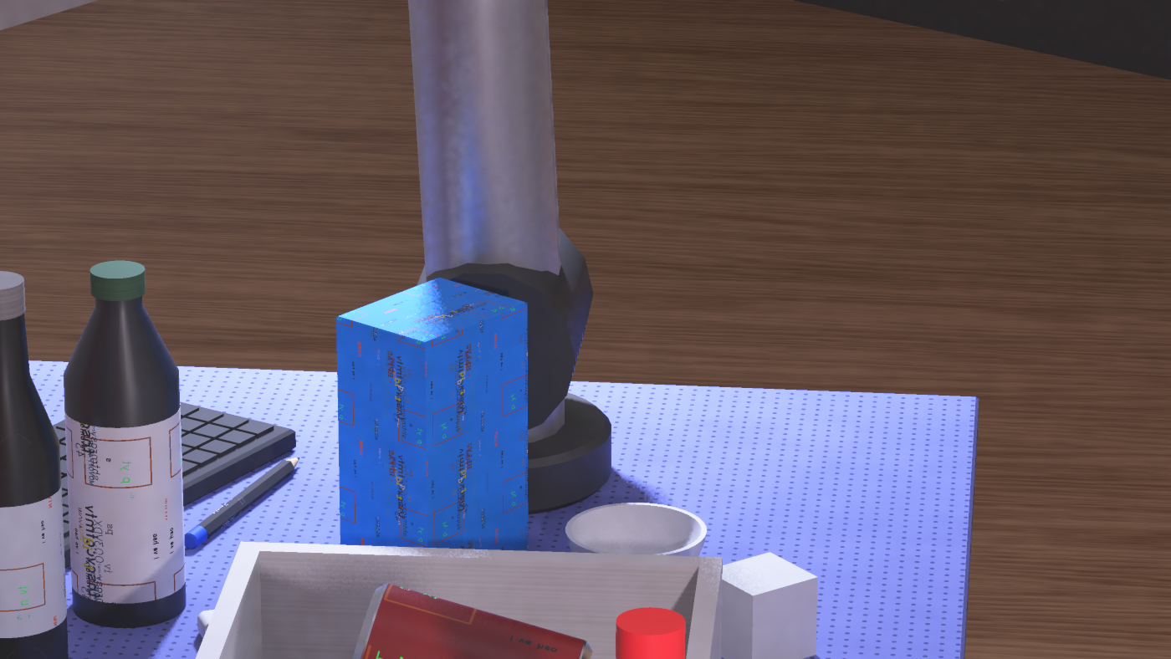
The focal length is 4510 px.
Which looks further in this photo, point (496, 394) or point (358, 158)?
point (358, 158)

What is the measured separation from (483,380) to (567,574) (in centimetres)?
17.7

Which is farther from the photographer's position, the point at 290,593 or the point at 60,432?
the point at 60,432

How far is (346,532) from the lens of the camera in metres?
2.580

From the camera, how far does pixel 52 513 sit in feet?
7.838

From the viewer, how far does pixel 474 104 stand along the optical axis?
102.36 inches

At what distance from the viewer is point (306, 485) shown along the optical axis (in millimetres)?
2706

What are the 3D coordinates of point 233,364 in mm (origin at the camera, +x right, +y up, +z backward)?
(-393, -39, -5040)

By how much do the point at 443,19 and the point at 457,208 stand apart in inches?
4.50

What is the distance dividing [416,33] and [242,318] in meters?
2.595

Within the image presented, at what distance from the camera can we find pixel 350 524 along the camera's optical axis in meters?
2.576

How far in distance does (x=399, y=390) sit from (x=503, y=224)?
0.501 ft

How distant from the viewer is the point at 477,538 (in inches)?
101.33

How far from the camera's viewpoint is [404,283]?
208.51 inches

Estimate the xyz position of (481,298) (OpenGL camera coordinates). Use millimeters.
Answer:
(-59, 18, -2567)

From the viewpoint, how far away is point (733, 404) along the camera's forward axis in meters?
2.835

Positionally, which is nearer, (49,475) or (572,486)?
(49,475)
